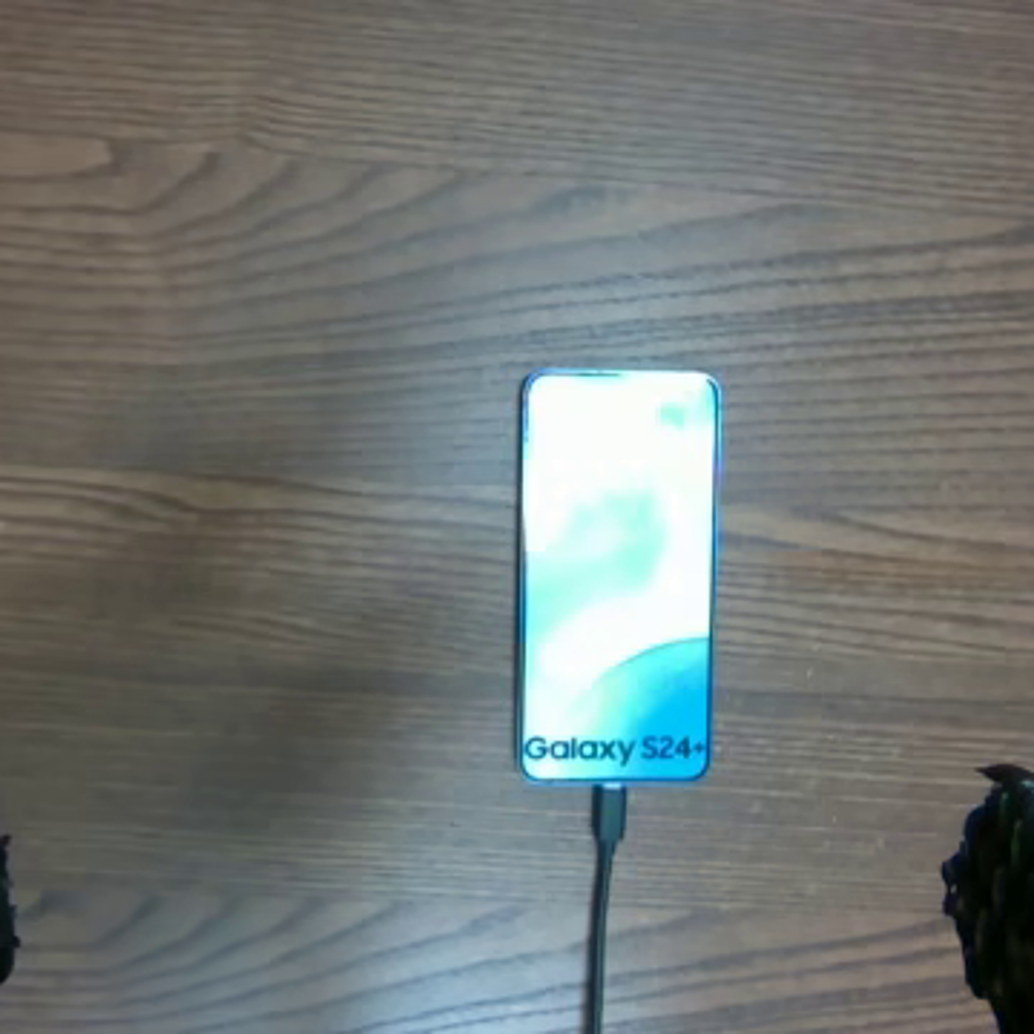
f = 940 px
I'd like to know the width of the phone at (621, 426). roughly 7.4 centimetres
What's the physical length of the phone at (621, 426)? Estimated 15.7 centimetres.
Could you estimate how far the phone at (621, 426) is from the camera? 35.4 centimetres or so.
